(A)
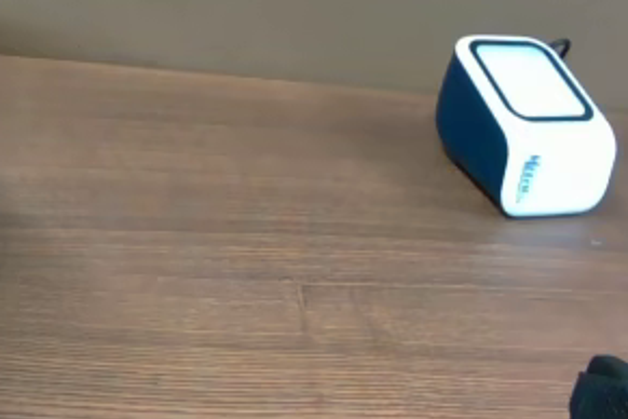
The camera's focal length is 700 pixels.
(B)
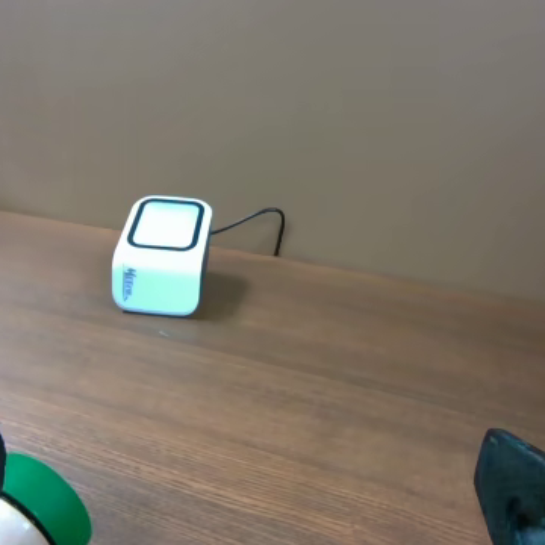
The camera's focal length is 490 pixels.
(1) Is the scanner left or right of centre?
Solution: left
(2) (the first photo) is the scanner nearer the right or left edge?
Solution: right
